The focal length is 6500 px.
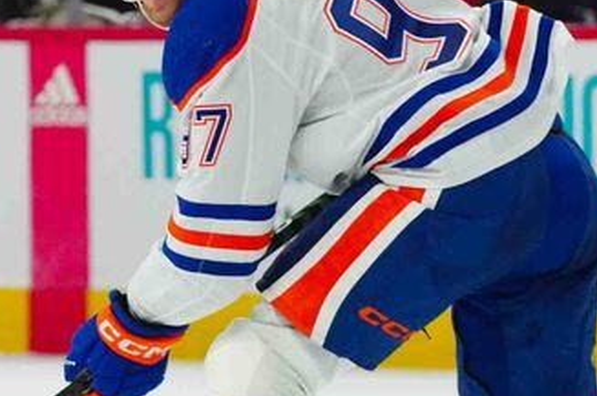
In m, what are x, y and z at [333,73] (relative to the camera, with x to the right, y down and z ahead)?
(0.04, -0.15, 7.90)

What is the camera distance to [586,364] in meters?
8.48

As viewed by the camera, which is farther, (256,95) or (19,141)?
(19,141)

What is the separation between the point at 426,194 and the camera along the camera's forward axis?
803cm

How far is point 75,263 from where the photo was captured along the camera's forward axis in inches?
656

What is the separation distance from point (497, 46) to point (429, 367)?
7606mm

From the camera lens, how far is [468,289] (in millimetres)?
8114

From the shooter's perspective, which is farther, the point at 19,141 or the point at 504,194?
the point at 19,141

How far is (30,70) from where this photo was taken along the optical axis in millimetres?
16699

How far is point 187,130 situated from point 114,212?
8.71m

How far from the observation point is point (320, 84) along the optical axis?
311 inches

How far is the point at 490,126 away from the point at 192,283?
450 millimetres

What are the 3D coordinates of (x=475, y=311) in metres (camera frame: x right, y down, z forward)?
(0.23, 0.15, 8.37)

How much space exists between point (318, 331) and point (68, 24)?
342 inches

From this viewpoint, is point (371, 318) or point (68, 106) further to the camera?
point (68, 106)

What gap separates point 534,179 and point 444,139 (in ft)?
0.58

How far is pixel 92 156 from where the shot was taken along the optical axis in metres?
16.6

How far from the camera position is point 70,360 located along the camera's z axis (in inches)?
318

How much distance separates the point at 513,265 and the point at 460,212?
152mm

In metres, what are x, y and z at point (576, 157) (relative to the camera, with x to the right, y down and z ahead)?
(0.36, -0.05, 8.36)

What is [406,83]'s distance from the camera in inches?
316
